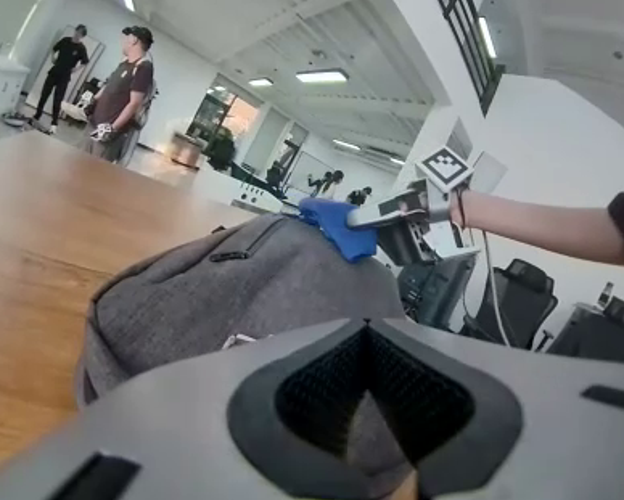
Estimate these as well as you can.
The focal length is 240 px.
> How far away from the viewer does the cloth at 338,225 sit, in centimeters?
33.5 cm.
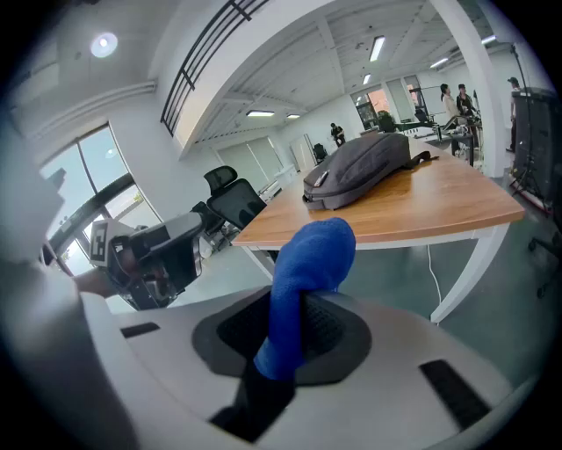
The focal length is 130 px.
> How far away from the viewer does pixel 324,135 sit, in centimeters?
503.8 cm.
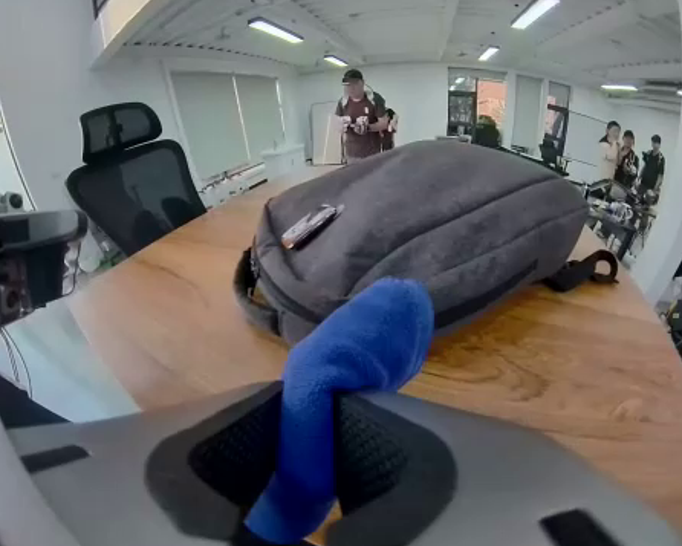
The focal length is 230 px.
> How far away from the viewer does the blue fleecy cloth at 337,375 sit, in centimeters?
9.5 cm.
